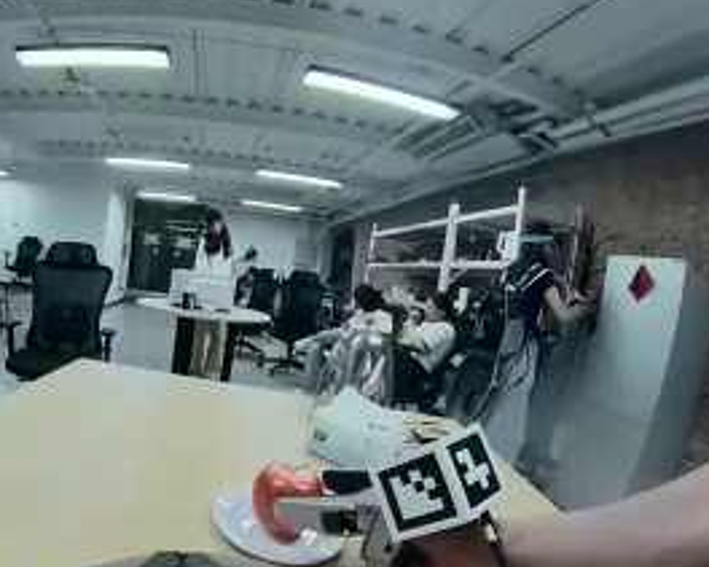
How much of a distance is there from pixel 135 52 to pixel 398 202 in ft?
13.291

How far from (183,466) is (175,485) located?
0.185 feet

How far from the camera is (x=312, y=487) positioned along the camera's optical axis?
392mm

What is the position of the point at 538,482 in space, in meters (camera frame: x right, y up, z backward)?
(1.306, -1.227, -2.643)

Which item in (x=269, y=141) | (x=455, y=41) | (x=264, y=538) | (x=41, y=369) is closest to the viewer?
(x=264, y=538)

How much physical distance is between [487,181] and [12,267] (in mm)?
5594

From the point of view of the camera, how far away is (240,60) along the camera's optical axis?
3.214m

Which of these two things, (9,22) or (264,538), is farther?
(9,22)

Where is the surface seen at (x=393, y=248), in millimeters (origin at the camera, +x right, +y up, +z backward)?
(466, 416, -5214)

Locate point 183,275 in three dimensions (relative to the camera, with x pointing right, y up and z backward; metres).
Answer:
(-1.071, 0.079, -2.479)

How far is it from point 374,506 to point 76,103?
4717 millimetres

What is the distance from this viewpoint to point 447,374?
3090 millimetres

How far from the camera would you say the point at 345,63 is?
3293 millimetres

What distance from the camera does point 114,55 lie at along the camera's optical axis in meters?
2.316

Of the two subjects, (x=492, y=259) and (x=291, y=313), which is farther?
(x=291, y=313)

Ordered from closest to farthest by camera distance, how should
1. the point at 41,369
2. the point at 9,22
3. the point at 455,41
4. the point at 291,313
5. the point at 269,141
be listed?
the point at 41,369 → the point at 9,22 → the point at 455,41 → the point at 291,313 → the point at 269,141

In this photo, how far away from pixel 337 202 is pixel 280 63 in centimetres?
229.1

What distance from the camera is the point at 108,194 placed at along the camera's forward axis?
14.417ft

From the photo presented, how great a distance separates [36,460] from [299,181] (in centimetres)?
507.5

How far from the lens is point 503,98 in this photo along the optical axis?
359.1 centimetres

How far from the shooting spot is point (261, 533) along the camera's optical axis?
15.09 inches

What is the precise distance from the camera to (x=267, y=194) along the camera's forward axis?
5.149 metres

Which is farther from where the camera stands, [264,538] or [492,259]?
[492,259]
